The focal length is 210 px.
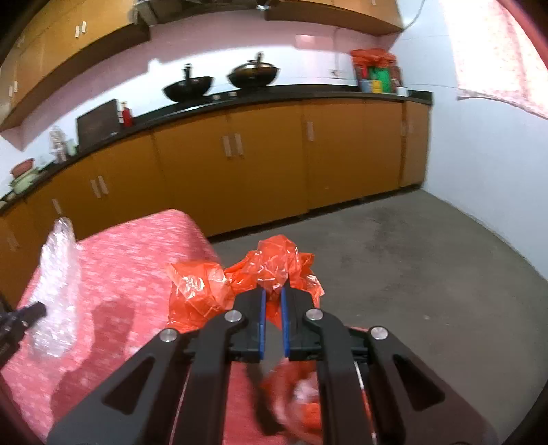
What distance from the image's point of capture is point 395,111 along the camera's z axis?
3.563 feet

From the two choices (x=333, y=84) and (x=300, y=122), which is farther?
(x=333, y=84)

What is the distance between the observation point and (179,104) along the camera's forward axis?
1038mm

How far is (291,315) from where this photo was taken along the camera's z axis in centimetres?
8.0

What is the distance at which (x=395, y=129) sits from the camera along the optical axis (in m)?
1.149

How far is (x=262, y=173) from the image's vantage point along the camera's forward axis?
1.083 meters

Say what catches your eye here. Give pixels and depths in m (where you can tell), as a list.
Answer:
- crumpled orange plastic bag (240, 281): 0.111 m
- bubble wrap (58, 284)

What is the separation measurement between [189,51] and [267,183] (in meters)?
1.169

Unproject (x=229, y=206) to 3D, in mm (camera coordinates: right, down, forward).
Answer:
(-234, -92, 1124)

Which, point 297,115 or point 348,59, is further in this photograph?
point 348,59

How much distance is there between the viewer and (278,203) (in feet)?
3.938

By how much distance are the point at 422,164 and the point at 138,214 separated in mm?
2053

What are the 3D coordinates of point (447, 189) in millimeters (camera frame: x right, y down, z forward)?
(1400, -271, 1244)

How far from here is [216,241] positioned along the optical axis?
4.054ft

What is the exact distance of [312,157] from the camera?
3.662 ft

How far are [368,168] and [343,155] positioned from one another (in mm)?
234

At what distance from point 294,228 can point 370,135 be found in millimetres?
764

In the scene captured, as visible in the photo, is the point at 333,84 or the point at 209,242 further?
the point at 333,84
